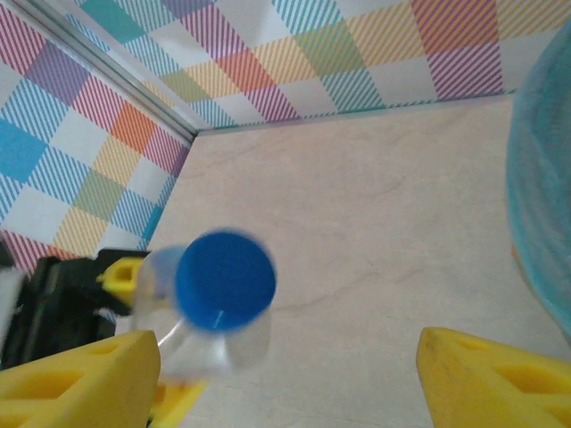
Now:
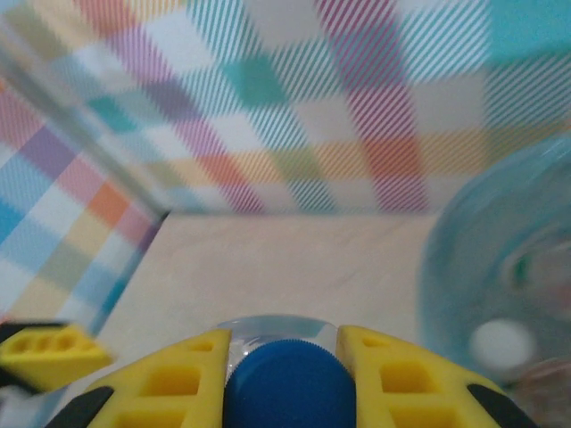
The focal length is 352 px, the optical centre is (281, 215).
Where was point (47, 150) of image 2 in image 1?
[55, 71]
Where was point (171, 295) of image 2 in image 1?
[207, 217]
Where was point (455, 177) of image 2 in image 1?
[548, 34]
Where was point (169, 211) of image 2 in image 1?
[198, 130]
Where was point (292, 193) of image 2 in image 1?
[328, 90]
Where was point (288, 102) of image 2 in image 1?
out of view
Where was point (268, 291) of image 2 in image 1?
[307, 204]
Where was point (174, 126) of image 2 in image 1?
[181, 20]
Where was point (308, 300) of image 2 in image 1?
[353, 211]
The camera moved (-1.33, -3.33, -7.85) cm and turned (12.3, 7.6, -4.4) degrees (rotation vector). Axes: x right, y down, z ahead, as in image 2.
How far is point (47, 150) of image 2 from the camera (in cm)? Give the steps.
Same point in image 1: (55, 71)
Lens distortion: small
Corrected for the turn = (55, 71) rotated by (-12.3, -7.6, 4.4) degrees = (12, 125)
Shift in x = 12 - 47 = -35 px
Pixels from centre = 12 - 281 = -269 px
Depth = (focal length · move right - pixels from centre · move ahead) / shift = (352 · (-1.33) - (-269) · (-7.85)) / (-35) = (-468.16 - 2111.65) / (-35) = -2579.81 / (-35) = 73.7 cm
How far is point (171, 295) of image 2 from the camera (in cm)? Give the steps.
Same point in image 1: (207, 217)
Lens distortion: small
Corrected for the turn = (207, 217) rotated by (-12.3, -7.6, 4.4) degrees = (151, 287)
Shift in x = 151 - 171 = -20 px
Pixels from centre = 151 - 281 = -130 px
Depth = (focal length · move right - pixels from centre · move ahead) / shift = (352 · (-1.33) - (-130) · (-7.85)) / (-20) = (-468.16 - 1020.5) / (-20) = -1488.66 / (-20) = 74.4 cm
